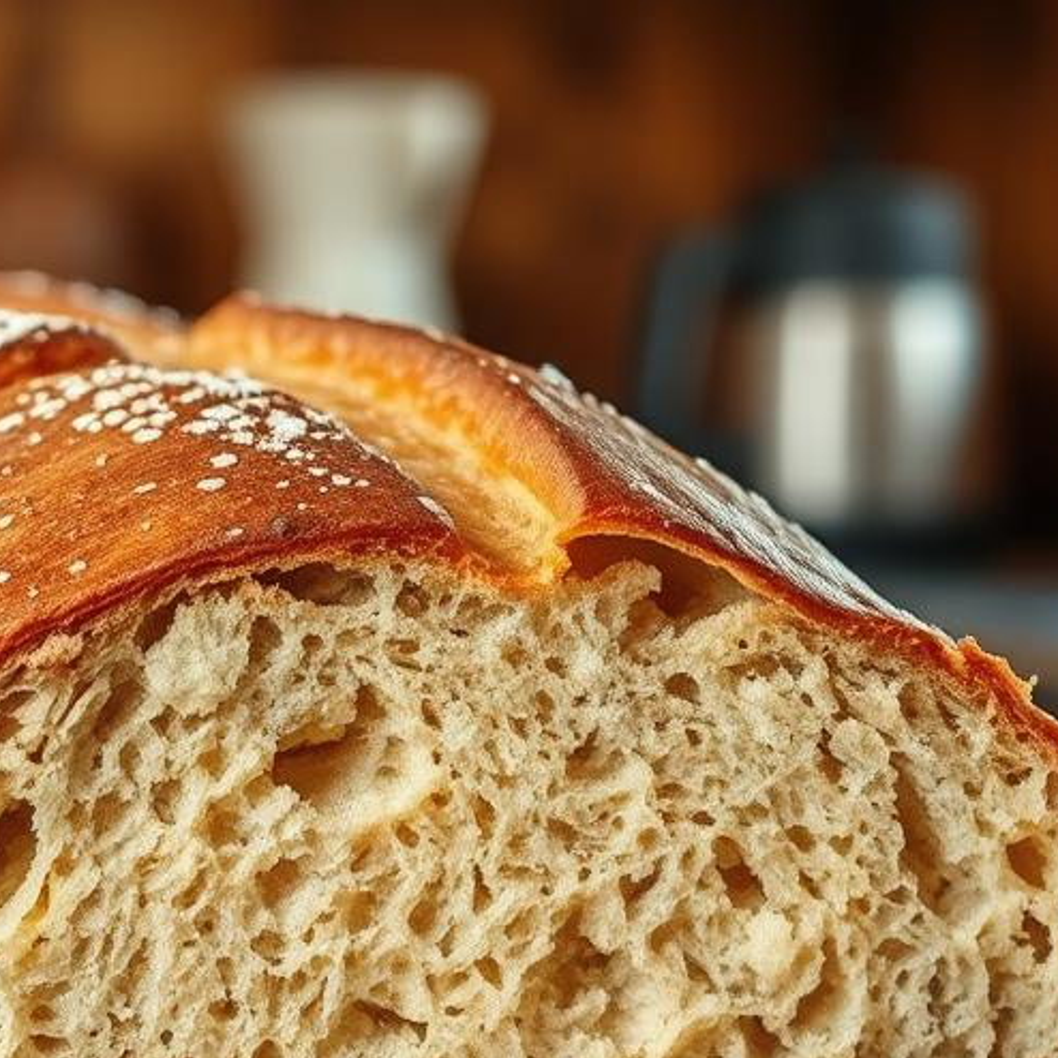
[INFO] the loaf of bread at (125,804) observed depth: 0.53 m.
[INFO] the white ceramic pitcher at (356,189) distance to camera: 1.33 m.
